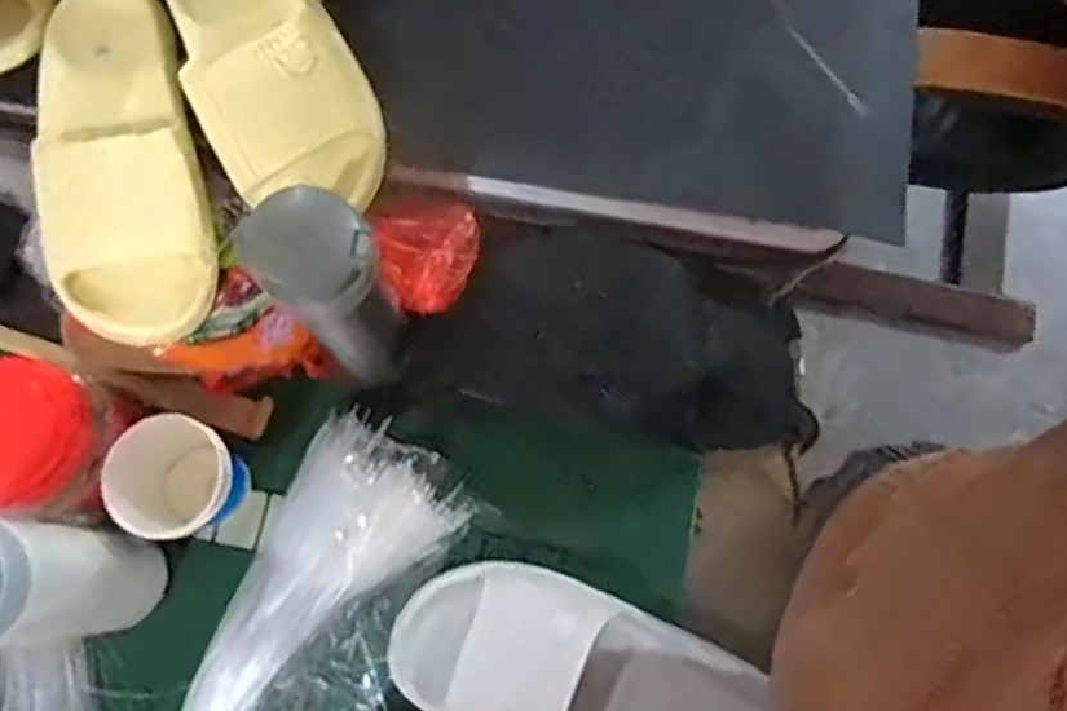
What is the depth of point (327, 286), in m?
0.51
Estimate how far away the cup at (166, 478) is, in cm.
58.4
